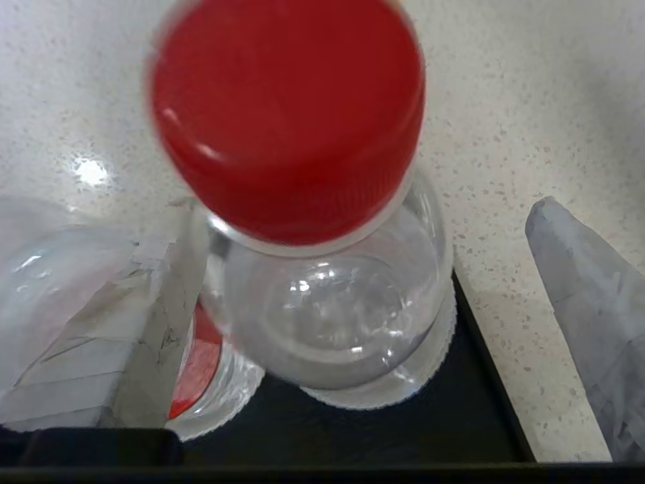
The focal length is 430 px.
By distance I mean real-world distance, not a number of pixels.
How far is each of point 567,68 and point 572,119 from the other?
35 mm

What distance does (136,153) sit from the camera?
26.7 centimetres

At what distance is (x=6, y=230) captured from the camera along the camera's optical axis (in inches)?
10.23

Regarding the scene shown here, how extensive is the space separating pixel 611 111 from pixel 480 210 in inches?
3.92

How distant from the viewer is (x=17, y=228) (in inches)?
10.24

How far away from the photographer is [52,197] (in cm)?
26.4

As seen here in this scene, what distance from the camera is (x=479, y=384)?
219 mm

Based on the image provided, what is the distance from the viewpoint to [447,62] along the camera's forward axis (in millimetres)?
257

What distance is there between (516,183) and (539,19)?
114 mm

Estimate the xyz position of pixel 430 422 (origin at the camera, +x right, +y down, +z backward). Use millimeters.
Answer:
(55, 91, -217)

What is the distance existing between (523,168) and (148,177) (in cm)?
21.8

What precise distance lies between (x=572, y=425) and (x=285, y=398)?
14.4 centimetres

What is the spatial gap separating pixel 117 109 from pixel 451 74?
0.677 feet

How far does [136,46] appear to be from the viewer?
0.936 ft

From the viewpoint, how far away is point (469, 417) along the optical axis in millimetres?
215

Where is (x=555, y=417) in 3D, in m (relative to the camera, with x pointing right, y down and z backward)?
(0.116, 0.087, -0.211)

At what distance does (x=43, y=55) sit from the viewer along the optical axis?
285 mm

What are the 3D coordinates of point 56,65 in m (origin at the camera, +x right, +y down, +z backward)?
(-0.172, -0.114, -0.283)
